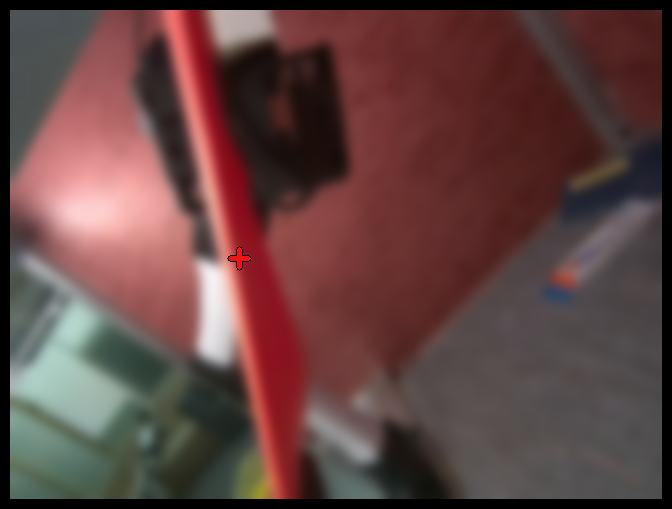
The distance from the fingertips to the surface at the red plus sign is 7 cm.
